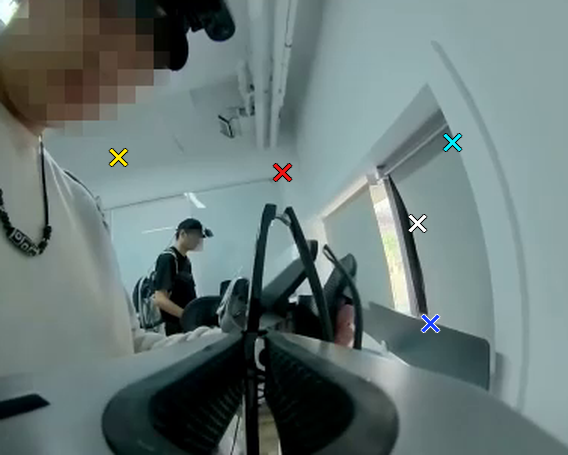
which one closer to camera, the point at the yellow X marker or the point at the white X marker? the point at the white X marker
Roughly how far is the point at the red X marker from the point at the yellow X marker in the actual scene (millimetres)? about 2266 millimetres
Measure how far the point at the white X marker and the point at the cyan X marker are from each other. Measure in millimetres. about 462 millimetres
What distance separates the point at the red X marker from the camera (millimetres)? about 2722 millimetres
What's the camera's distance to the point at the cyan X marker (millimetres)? about 814 millimetres
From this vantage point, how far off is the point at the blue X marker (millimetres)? about 706 millimetres
